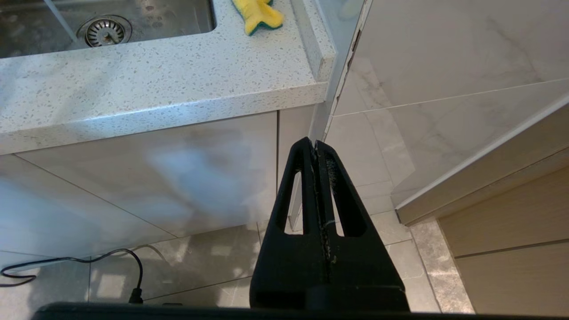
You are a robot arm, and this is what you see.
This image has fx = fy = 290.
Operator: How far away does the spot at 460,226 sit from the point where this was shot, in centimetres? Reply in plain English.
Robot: From the viewpoint of this photo, the spot at 460,226 is 104.4 cm away.
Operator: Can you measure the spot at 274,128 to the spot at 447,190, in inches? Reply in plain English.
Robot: A straight line from the spot at 274,128 to the spot at 447,190 would be 24.2 in long.
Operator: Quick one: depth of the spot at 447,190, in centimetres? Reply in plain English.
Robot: Measured from the camera, the spot at 447,190 is 80.2 cm away.
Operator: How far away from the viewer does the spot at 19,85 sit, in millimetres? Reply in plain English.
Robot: The spot at 19,85 is at a depth of 309 mm.
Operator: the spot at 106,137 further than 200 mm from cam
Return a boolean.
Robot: True
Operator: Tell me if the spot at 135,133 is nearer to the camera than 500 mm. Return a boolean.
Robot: True
